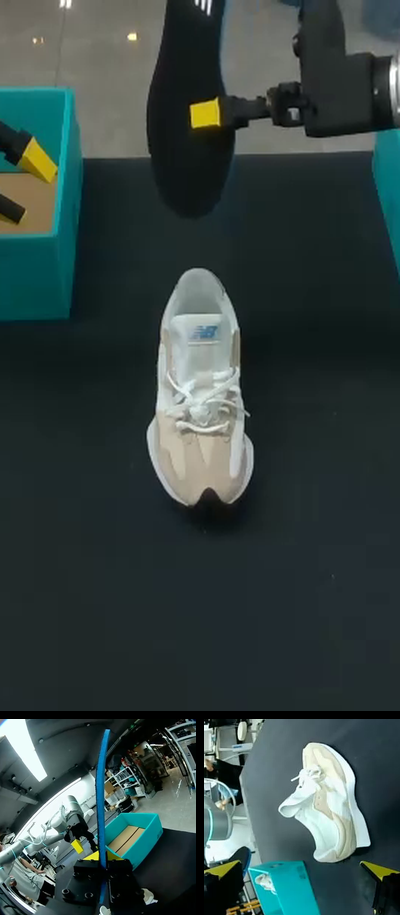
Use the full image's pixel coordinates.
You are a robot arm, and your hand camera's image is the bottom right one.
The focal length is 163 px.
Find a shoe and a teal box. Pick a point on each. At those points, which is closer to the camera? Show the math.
Shoe: at (329, 807), depth ≈ 30.4 cm
Teal box: at (287, 906), depth ≈ 48.0 cm
Comparison: 30.4 < 48.0
Closer: shoe
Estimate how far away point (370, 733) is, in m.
0.29
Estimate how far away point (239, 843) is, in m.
3.06
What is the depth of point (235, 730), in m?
3.75
